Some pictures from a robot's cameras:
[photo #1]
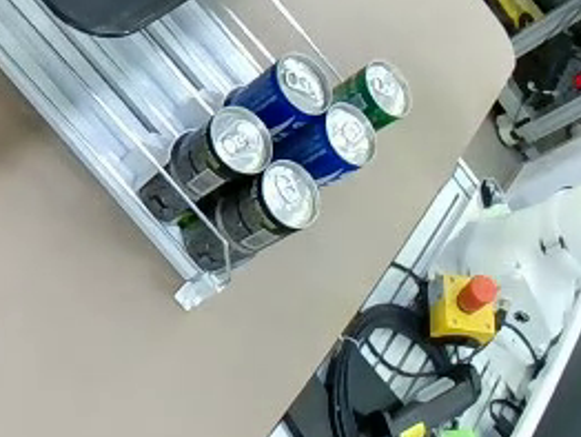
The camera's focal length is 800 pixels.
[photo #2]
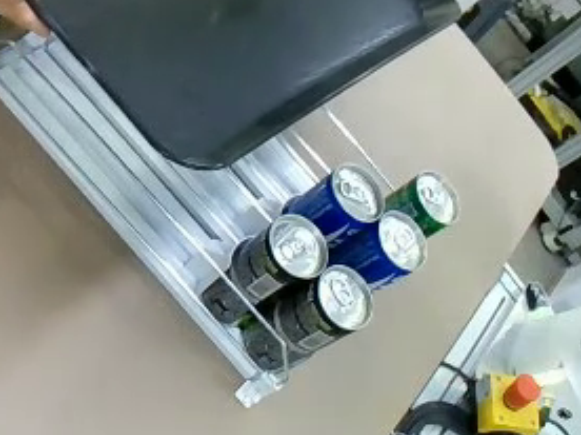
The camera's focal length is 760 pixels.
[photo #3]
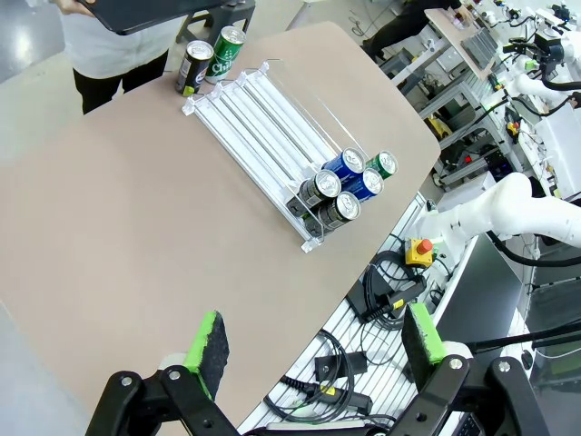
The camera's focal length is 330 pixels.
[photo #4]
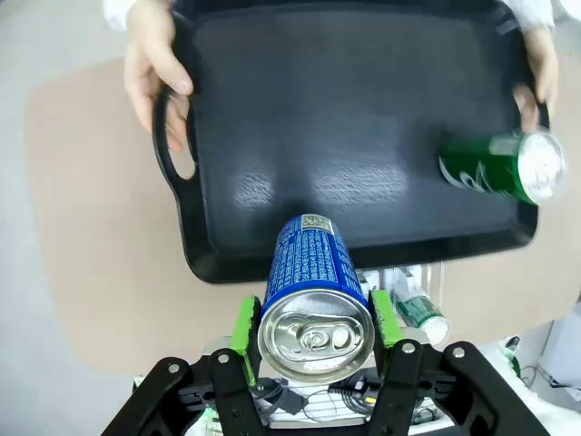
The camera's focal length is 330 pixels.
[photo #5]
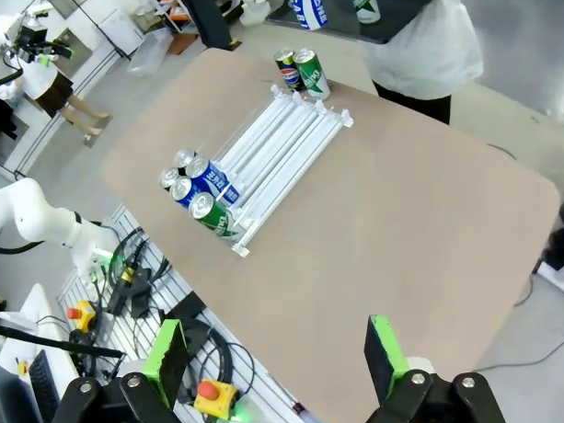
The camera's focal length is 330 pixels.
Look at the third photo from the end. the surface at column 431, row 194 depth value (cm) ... 249.9
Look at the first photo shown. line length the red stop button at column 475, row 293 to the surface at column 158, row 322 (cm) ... 47.8
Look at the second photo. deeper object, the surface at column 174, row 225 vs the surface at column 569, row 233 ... surface at column 569, row 233
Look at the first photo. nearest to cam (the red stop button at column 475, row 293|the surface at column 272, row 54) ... surface at column 272, row 54
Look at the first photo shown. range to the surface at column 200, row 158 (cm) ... 55.9
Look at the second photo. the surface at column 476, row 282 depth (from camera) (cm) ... 87.5
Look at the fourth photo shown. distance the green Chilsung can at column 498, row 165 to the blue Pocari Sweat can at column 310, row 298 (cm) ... 18.5
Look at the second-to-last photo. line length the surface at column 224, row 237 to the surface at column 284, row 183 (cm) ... 8.1
